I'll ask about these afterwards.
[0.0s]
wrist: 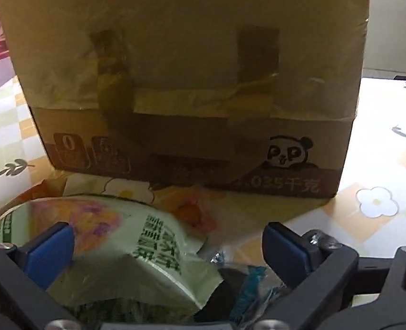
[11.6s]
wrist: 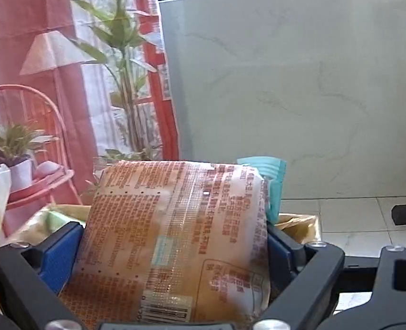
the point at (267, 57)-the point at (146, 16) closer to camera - The point at (146, 16).
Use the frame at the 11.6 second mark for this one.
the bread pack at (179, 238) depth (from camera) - 11.5 centimeters.
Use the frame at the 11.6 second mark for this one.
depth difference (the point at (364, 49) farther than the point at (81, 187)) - 21.5 centimeters.
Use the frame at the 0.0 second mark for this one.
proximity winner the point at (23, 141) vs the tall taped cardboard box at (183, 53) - The tall taped cardboard box at (183, 53).
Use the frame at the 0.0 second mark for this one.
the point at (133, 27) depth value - 24.7 centimeters.
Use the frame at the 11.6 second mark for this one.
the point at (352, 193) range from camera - 180.0 centimeters.
